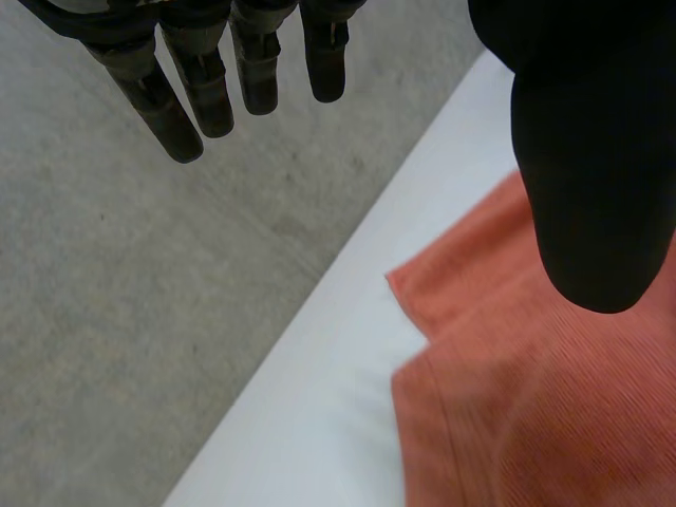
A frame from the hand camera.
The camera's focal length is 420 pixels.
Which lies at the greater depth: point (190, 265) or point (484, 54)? point (484, 54)
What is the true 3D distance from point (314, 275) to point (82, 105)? 42.1 centimetres
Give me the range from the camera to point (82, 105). 56.8 centimetres
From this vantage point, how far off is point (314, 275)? 71.6 centimetres
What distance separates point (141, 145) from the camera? 59.9 centimetres
